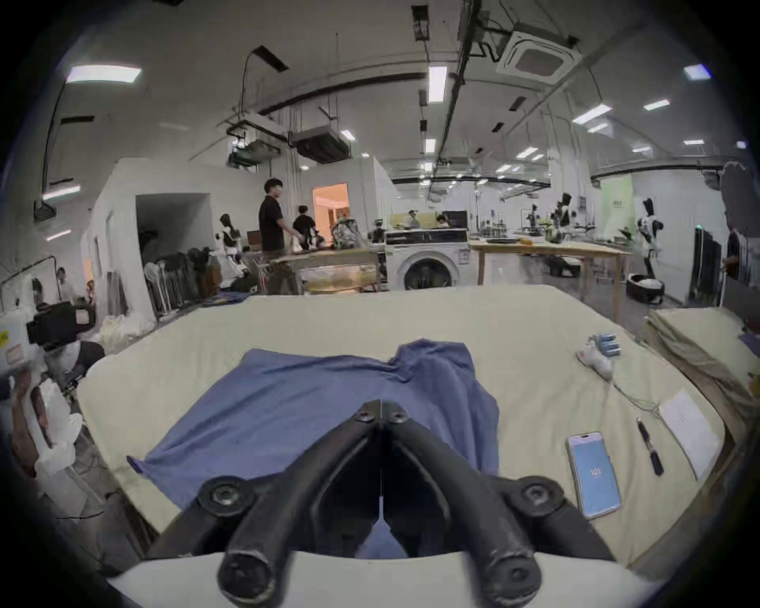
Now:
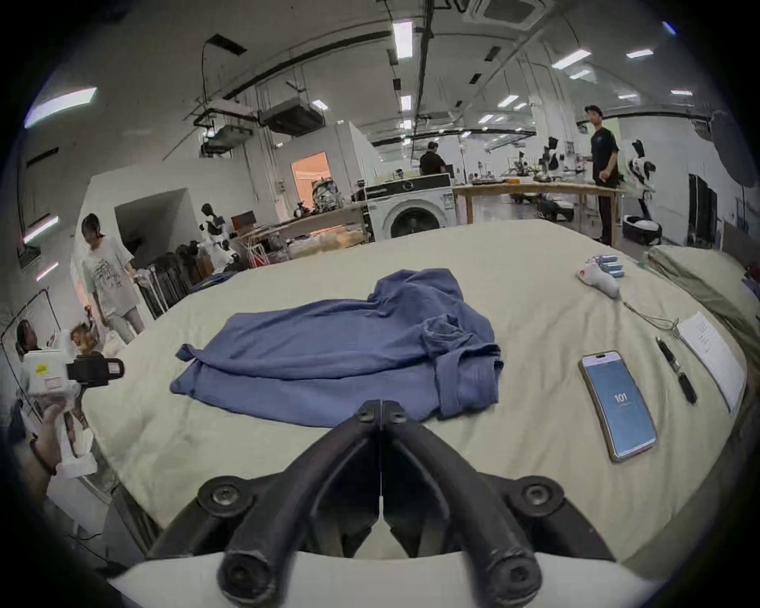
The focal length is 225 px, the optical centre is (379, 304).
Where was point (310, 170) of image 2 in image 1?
[329, 198]
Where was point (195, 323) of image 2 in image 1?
[209, 346]
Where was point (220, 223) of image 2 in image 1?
[236, 237]
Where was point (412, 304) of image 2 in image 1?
[430, 375]
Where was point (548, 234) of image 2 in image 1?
[554, 307]
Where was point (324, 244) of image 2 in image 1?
[337, 278]
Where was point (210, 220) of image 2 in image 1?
[227, 231]
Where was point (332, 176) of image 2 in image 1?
[350, 207]
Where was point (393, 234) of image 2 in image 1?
[406, 281]
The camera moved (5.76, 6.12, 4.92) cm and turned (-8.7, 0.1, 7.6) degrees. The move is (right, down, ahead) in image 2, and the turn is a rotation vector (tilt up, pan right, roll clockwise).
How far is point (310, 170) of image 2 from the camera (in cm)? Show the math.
In image 1: (329, 198)
Lens distortion: too large to triangulate
Depth by eye ≈ 560.6 cm
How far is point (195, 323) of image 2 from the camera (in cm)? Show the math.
In image 1: (209, 346)
Lens distortion: too large to triangulate
Depth by eye ≈ 62.0 cm
